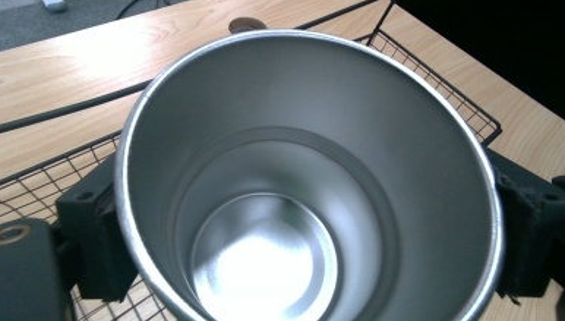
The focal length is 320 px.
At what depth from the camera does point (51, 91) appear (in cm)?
30.0

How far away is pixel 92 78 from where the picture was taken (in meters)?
0.317

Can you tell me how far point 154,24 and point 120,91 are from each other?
268mm

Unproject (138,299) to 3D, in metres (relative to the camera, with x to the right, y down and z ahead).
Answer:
(-0.098, 0.095, 0.215)

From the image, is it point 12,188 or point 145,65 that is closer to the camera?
point 12,188

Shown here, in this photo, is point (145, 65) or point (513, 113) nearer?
point (145, 65)

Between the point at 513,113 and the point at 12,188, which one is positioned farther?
the point at 513,113

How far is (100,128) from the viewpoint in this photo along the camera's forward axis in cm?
28.7

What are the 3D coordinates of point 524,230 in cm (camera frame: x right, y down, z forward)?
(5.0, 1.4, 6.6)

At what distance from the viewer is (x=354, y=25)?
44.7cm

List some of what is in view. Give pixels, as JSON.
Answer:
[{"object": "shiny steel cup", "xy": [306, 194]}]

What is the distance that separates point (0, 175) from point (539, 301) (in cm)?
45.2

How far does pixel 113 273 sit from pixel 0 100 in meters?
0.321

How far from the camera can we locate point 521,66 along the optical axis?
24.43 inches

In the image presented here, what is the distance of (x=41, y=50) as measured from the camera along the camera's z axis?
0.327 m

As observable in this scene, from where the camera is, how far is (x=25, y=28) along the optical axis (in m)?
1.282

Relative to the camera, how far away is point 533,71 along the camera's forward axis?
2.009 feet
